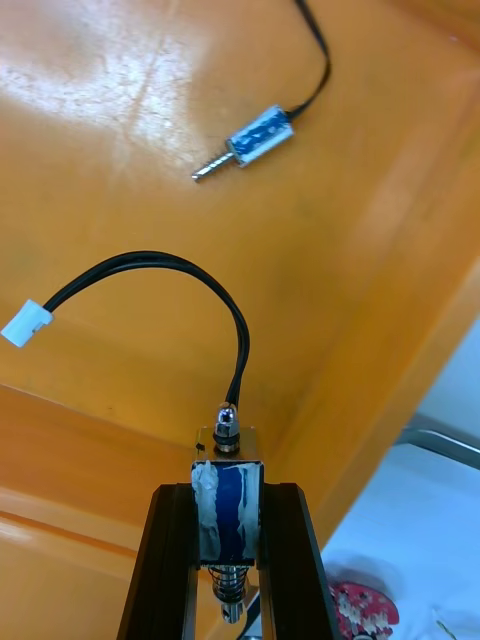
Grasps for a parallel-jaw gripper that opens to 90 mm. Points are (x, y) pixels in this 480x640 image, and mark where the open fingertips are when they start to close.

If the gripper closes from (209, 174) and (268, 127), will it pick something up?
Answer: No

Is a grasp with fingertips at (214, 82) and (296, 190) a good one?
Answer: Yes

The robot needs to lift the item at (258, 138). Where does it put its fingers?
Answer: [[218, 117], [258, 183]]

